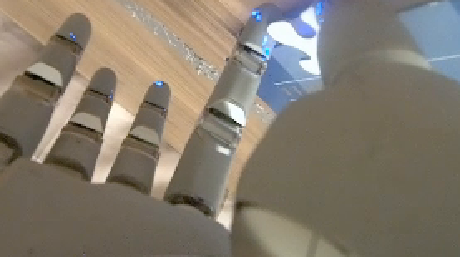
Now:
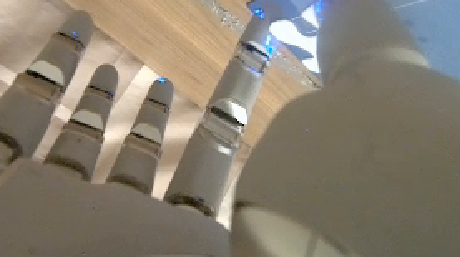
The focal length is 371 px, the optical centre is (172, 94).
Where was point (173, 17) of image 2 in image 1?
[143, 59]
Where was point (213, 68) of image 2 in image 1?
[188, 114]
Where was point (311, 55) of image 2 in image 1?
hidden
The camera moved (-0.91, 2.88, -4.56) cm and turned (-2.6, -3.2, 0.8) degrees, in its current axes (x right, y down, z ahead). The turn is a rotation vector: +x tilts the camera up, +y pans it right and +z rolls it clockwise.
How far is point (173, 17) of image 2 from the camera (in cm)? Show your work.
Same point in image 1: (143, 59)
Lens distortion: small, but non-square pixels can throw off triangulation
Depth by eye ~ 37.9 cm
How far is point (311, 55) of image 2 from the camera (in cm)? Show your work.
Same point in image 1: hidden, so can't triangulate
Depth by eye ~ 25.7 cm
